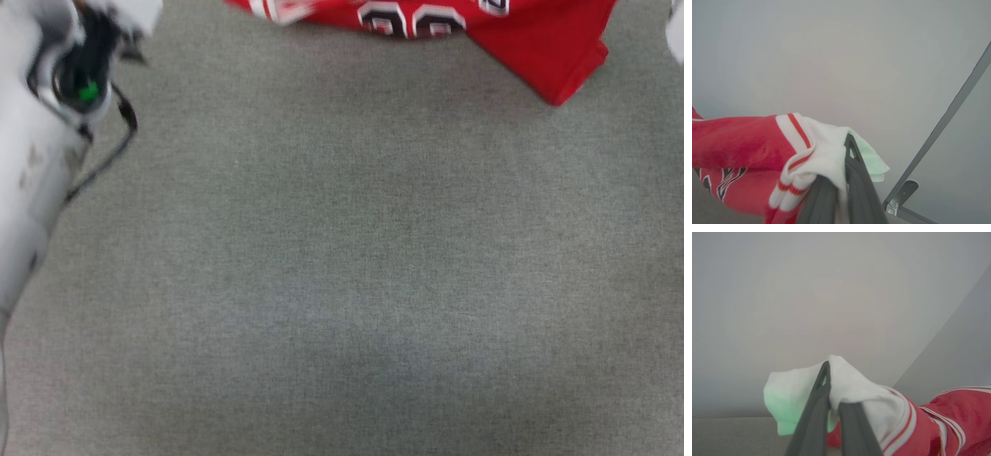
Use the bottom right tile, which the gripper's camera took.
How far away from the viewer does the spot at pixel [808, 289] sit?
30 cm.
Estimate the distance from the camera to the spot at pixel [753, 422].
28 cm.
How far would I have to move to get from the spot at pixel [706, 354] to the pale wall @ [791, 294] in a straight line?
24 cm.
